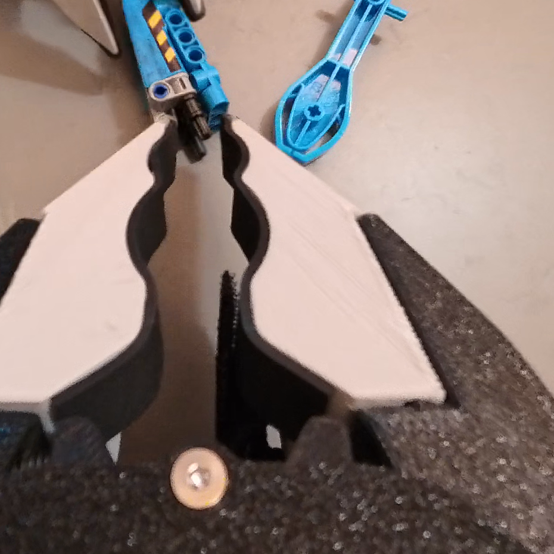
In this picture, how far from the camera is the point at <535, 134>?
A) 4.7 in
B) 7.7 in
B
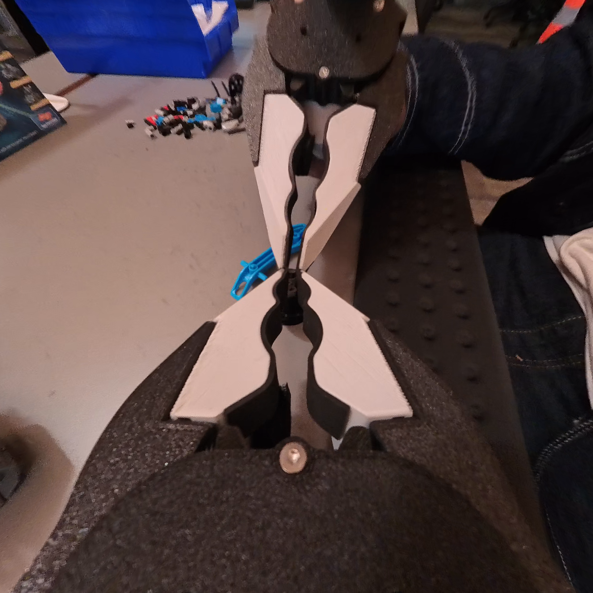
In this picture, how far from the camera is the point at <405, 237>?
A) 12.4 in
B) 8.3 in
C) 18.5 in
B
